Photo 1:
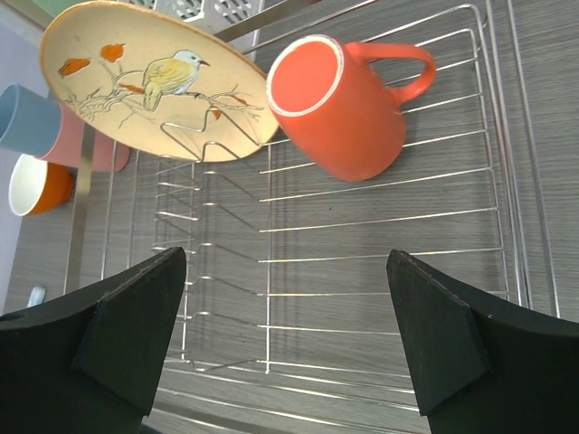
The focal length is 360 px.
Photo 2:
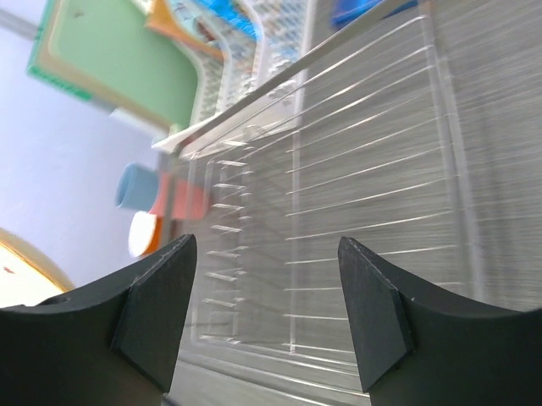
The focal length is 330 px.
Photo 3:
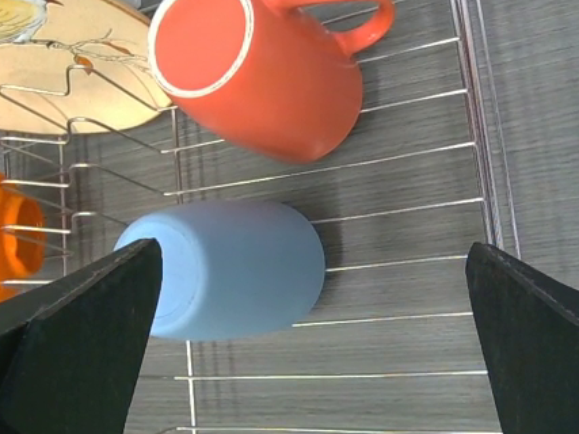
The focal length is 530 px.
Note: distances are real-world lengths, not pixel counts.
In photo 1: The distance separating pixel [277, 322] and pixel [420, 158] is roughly 20.4 cm.
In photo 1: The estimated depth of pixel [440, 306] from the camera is 9.7 cm.
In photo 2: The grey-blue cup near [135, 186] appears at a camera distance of 51.6 cm.
